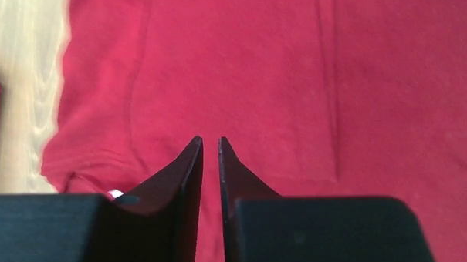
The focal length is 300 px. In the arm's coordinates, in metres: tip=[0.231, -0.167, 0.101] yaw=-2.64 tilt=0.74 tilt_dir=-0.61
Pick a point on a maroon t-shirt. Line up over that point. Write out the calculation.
Maroon t-shirt: at (302, 38)
Where the gripper would land: (258, 105)
Error right in the picture ≈ 0.031 m
Error up in the picture ≈ 0.049 m
Picture right, in the arm's axes = (cos(yaw), sin(yaw)) = (cos(-2.64), sin(-2.64)) = (-0.877, -0.481)
Picture up, in the arm's axes = (-sin(yaw), cos(yaw)) = (0.481, -0.877)
Move = error right * picture right + error up * picture up = 0.031 * (-0.877, -0.481) + 0.049 * (0.481, -0.877) = (-0.004, -0.058) m
New position = tip + move = (0.231, -0.167) + (-0.004, -0.058) = (0.227, -0.225) m
Distance to move = sqrt((-0.004)^2 + (-0.058)^2) = 0.058 m
Already lined up (within 0.02 m)? 0.058 >= 0.02, so no
